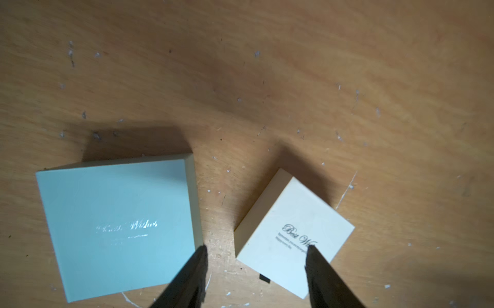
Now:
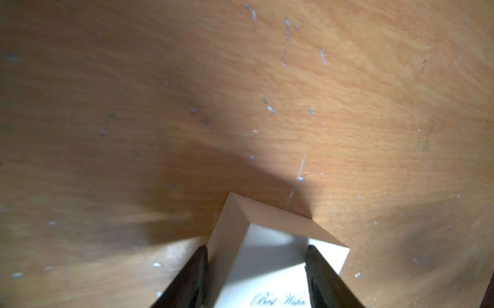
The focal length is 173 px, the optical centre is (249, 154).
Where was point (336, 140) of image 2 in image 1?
[381, 166]
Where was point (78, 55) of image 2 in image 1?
[259, 100]
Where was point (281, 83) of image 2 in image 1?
[348, 124]
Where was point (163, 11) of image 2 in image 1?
[297, 84]
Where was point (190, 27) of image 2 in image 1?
[306, 91]
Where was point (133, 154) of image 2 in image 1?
[266, 147]
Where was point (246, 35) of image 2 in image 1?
[333, 97]
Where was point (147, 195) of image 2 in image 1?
[266, 170]
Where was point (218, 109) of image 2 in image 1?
[310, 133]
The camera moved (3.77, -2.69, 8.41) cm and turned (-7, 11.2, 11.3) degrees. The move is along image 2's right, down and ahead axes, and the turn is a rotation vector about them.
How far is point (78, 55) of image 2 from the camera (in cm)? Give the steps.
In image 1: (259, 100)
Lens distortion: small, but non-square pixels can throw off triangulation
Estimated depth: about 7.1 cm
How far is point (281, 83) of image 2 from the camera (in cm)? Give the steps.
In image 1: (348, 124)
Lens distortion: small
With the camera's turn undone = (348, 124) rotated by (7, -11.2, -11.3) degrees = (301, 90)
Shift in x = 301 - 281 = 20 px
Pixels from centre = 301 - 249 = 52 px
Depth = (focal length * move right - pixels from centre * move ahead) / shift = (173 * 3.77 - 52 * 8.41) / 20 = (652.21 - 437.32) / 20 = 214.89 / 20 = 10.7 cm
